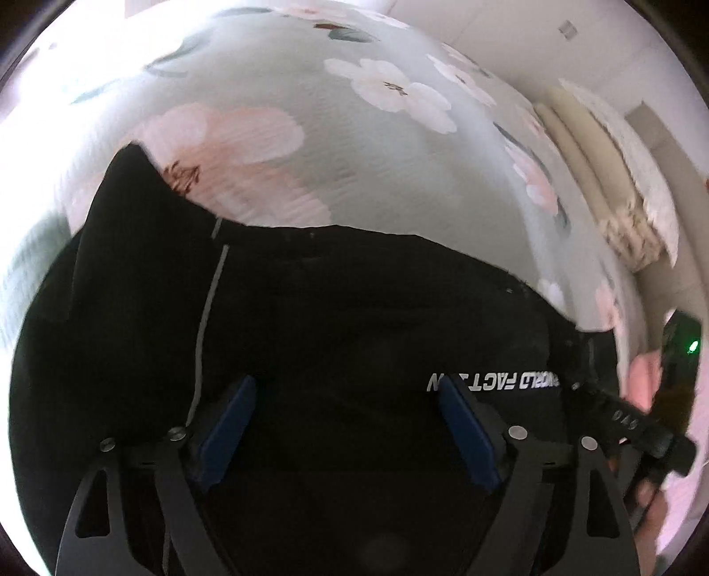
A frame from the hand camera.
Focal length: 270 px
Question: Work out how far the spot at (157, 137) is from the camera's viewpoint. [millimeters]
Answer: 138 mm

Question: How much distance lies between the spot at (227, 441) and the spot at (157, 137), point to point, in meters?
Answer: 0.208 m

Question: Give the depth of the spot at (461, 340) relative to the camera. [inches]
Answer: 5.4 in

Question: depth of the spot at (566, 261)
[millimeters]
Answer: 298 mm

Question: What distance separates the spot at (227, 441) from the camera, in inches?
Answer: 3.2 in

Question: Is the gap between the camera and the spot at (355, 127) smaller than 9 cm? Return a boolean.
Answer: false

